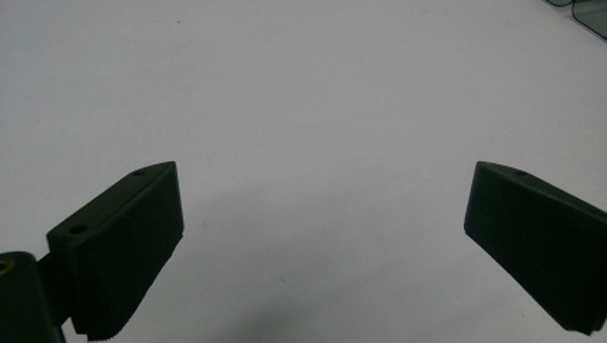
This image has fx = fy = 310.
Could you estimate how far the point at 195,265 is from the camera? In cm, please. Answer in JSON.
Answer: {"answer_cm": 13.6}
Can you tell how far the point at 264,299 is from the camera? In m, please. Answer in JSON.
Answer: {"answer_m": 0.130}
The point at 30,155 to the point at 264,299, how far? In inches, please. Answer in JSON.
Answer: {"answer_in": 5.6}
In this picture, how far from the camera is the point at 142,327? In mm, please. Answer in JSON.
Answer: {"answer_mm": 121}
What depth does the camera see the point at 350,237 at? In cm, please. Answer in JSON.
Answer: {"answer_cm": 14.9}
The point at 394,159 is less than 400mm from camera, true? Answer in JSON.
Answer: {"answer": true}
